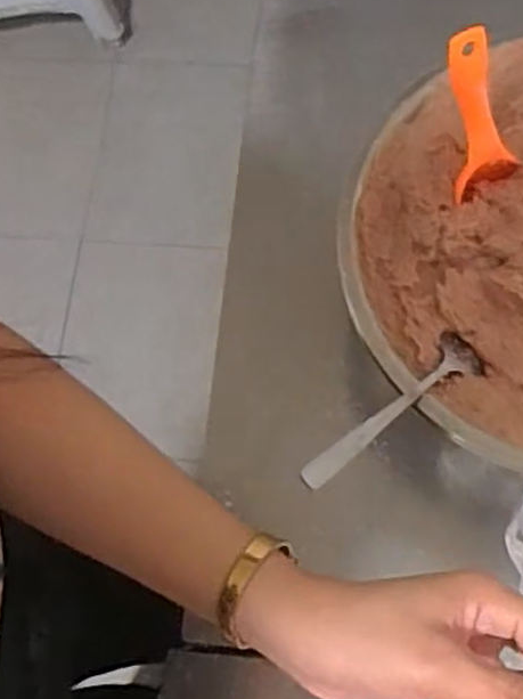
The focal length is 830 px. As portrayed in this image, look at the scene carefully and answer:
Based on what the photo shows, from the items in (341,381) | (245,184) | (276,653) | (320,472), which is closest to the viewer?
(276,653)

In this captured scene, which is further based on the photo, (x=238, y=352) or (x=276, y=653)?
(x=238, y=352)

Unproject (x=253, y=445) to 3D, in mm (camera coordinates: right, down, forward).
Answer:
(-5, 70, 600)

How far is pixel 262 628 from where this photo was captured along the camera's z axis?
332 millimetres

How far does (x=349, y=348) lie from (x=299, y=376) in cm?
4.2

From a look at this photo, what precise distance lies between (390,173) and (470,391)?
14.7 cm

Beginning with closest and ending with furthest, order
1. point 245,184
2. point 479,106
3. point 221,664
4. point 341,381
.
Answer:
point 479,106 → point 221,664 → point 341,381 → point 245,184

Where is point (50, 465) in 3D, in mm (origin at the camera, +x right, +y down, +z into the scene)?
(-87, 49, 353)

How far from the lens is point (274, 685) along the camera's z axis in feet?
1.721

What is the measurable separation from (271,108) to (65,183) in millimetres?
1044

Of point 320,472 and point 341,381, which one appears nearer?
point 320,472

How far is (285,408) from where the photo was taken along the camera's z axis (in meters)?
0.599

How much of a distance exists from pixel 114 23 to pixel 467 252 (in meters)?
1.376

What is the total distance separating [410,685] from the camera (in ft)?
0.992

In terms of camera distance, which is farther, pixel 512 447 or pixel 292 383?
pixel 292 383

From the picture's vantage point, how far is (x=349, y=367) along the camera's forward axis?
0.586 m

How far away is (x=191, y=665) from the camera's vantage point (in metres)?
0.534

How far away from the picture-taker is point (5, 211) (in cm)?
165.7

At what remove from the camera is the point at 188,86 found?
1.629 metres

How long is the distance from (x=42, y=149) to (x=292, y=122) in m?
1.109

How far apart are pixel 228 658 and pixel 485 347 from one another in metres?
0.260

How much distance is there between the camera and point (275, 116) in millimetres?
686

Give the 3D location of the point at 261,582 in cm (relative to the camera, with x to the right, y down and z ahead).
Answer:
(0.0, 9.5, 33.7)
